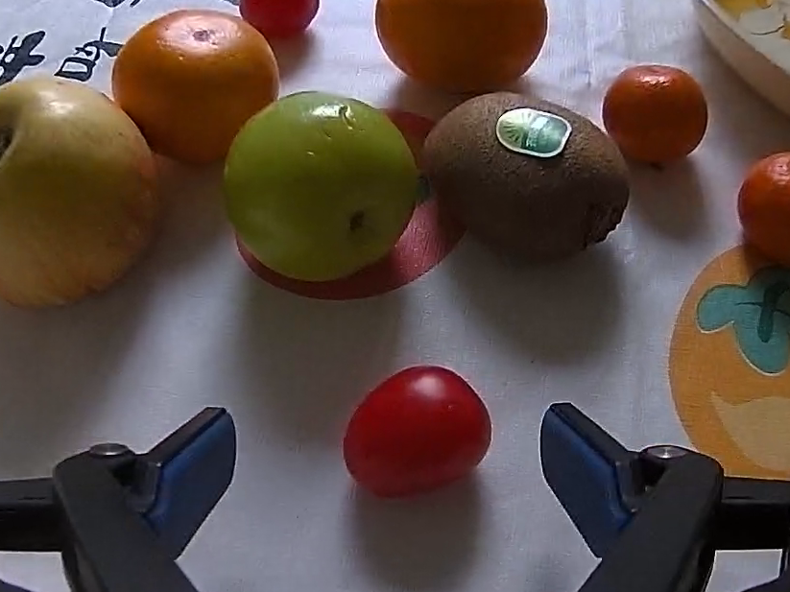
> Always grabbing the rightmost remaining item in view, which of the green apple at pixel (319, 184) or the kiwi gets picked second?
The green apple.
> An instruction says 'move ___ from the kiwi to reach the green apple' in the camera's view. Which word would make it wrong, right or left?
Right.
